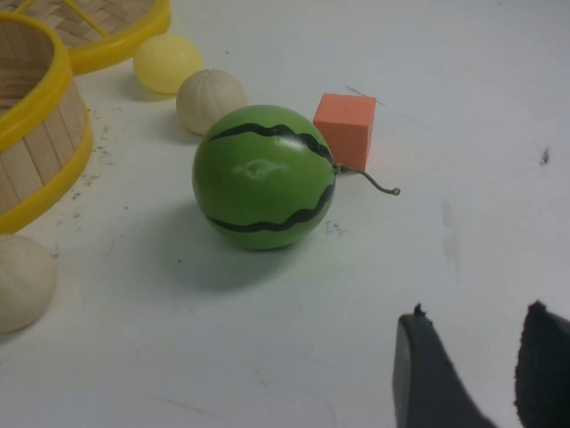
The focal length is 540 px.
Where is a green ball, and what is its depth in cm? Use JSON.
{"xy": [264, 171], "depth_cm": 24.7}
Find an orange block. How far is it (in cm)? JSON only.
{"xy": [343, 120], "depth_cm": 31.7}
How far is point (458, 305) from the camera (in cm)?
26.1
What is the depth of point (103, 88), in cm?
44.0
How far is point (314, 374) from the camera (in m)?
0.24
